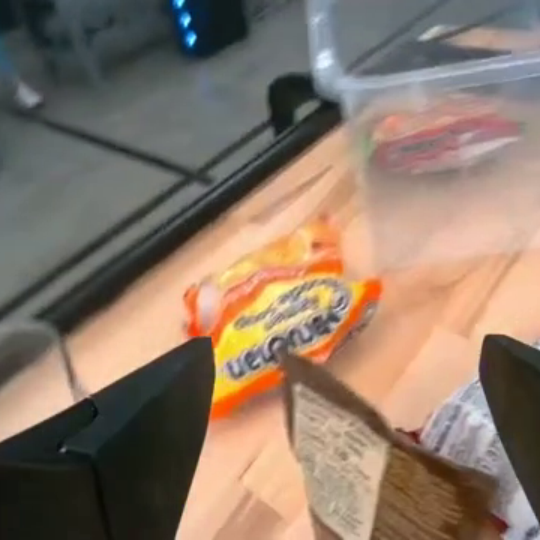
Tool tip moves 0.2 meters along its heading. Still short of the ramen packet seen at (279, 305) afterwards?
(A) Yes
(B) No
(B)
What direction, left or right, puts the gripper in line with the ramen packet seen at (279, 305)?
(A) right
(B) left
(B)
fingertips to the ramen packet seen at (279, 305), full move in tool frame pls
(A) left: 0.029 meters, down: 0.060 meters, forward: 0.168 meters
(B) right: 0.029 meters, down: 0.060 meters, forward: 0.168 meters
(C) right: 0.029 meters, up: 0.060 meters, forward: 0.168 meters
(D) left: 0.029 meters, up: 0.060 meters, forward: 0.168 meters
(A)
